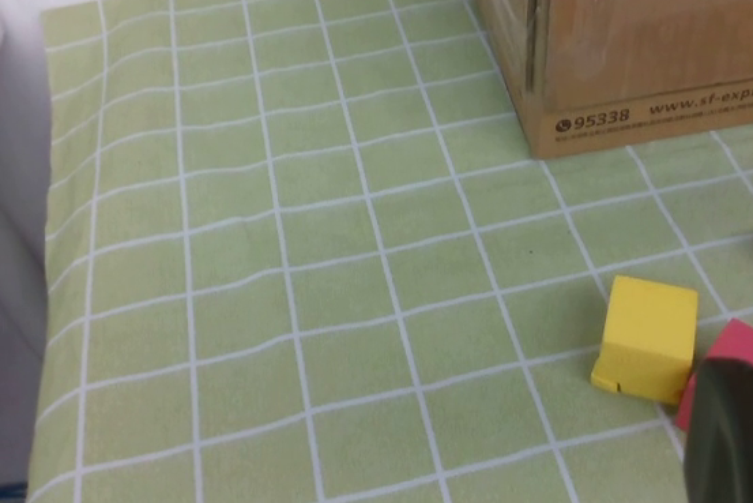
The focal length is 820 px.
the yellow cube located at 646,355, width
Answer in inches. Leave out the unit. 1.4
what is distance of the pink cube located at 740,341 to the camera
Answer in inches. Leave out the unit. 13.5
